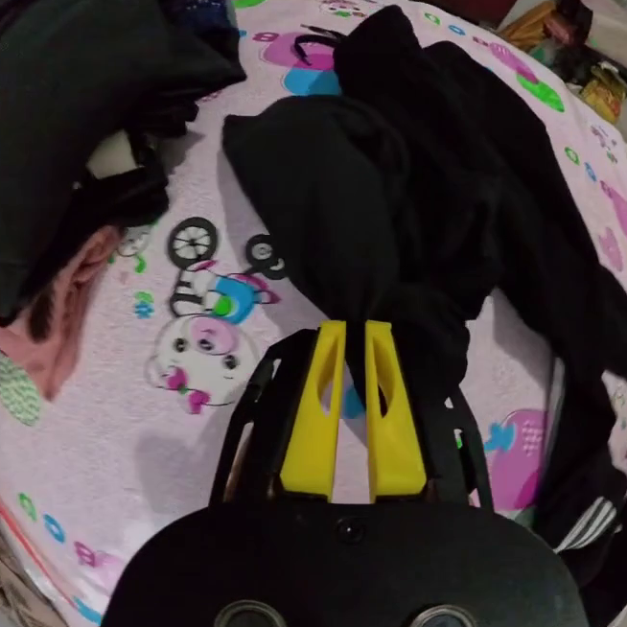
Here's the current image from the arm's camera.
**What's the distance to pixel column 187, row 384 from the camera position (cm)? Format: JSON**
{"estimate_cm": 19.2}

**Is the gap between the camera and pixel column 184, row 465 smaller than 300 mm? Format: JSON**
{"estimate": true}

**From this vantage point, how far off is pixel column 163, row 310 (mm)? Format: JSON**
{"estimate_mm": 200}

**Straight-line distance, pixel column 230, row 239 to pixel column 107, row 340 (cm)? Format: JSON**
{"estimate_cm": 13.7}

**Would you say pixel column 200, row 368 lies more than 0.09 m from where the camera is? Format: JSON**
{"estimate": true}

